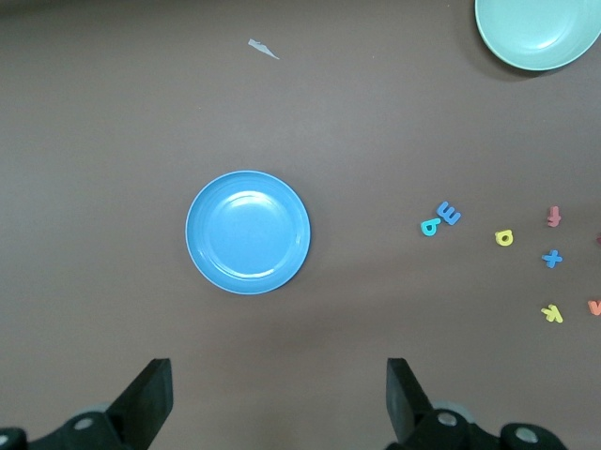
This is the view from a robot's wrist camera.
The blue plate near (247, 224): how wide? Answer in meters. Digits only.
0.197
